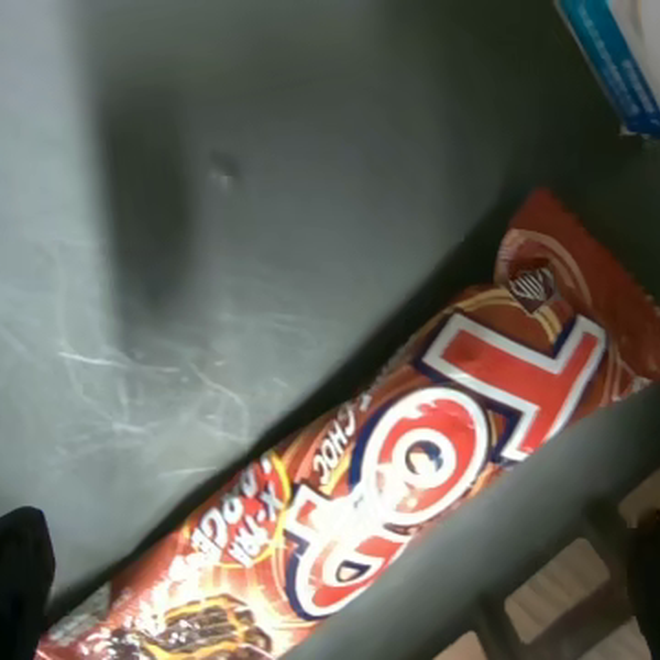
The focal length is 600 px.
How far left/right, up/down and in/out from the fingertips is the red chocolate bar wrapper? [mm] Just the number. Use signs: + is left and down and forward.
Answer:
-44, -17, +38
